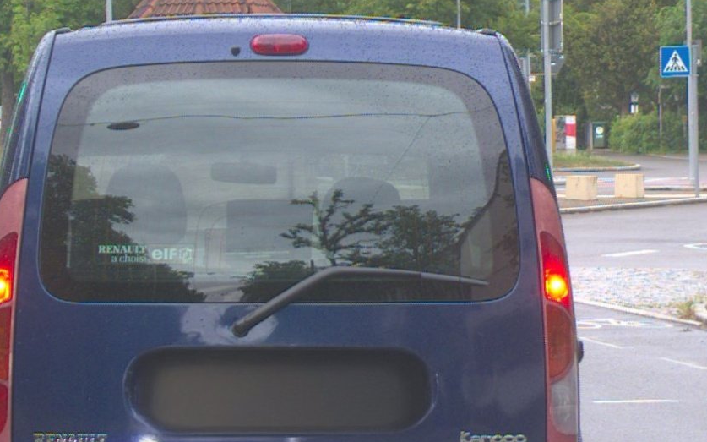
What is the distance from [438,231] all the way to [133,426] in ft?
3.36

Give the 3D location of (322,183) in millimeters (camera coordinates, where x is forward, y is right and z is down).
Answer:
(7081, -77, -91)

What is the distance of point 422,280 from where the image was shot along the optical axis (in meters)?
7.25

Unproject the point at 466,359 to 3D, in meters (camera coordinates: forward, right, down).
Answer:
(7.08, 0.28, 0.34)

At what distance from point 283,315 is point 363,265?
23 centimetres

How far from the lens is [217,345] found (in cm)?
702

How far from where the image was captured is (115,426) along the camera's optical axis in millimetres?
7029

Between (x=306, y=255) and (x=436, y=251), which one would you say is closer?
(x=306, y=255)

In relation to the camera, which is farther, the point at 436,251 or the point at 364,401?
the point at 436,251

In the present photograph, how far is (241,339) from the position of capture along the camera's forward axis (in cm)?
695

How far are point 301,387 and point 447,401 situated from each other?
0.36m

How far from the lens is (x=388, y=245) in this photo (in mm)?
7116

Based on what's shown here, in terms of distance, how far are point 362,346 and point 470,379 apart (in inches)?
10.9

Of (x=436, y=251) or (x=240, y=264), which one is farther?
(x=436, y=251)

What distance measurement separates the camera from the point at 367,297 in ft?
23.3

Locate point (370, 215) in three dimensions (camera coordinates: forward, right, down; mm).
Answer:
(7169, 42, -13)

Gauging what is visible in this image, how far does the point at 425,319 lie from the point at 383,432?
0.29m

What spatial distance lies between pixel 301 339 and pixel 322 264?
0.62ft

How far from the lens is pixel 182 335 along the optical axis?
23.1 feet

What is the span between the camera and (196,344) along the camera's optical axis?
22.9ft

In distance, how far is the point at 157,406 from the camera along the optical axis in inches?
275
